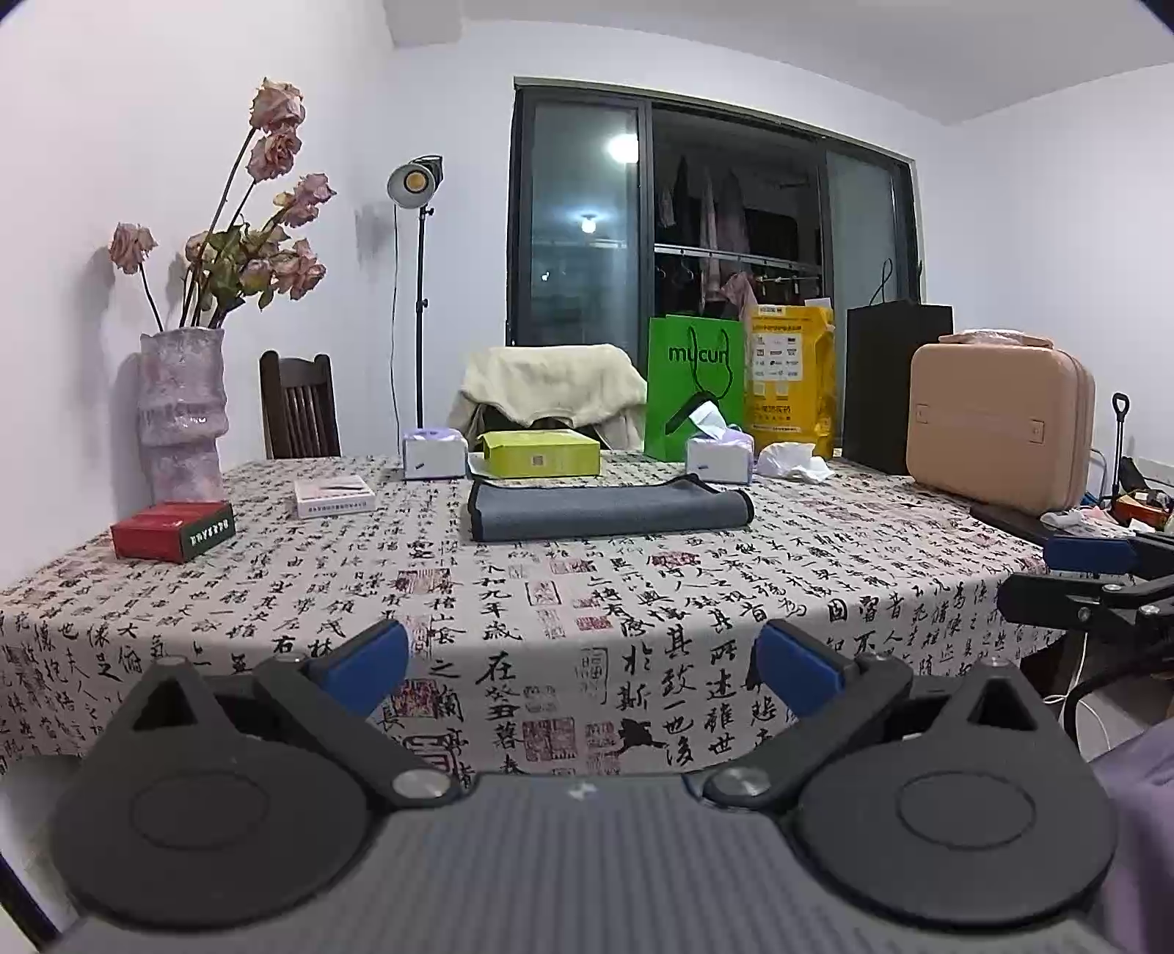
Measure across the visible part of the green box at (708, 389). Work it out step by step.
True span ≈ 18.2 cm
Edges: (648, 387), (742, 391)
Span in pixels = √((742 − 648)² + (391 − 387)²) = 94 px
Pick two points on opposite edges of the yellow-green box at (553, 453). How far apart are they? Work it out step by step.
True span ≈ 17.7 cm
Edges: (484, 455), (599, 452)
Span in pixels = √((599 − 484)² + (455 − 452)²) = 115 px
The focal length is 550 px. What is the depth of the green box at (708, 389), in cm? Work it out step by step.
Depth = focal length × true span / span in pixels = 550 × 18.2 / 94 = 106.5 cm
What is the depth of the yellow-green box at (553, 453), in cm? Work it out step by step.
Depth = focal length × true span / span in pixels = 550 × 17.7 / 115 = 84.7 cm
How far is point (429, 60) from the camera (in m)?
1.925
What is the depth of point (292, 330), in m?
1.240
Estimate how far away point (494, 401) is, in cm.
170.5
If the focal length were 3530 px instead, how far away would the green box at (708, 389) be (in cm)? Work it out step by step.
Depth = focal length × true span / span in pixels = 3530 × 18.2 / 94 = 683.5 cm
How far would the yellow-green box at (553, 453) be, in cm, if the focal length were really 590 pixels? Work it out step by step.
Depth = focal length × true span / span in pixels = 590 × 17.7 / 115 = 90.8 cm
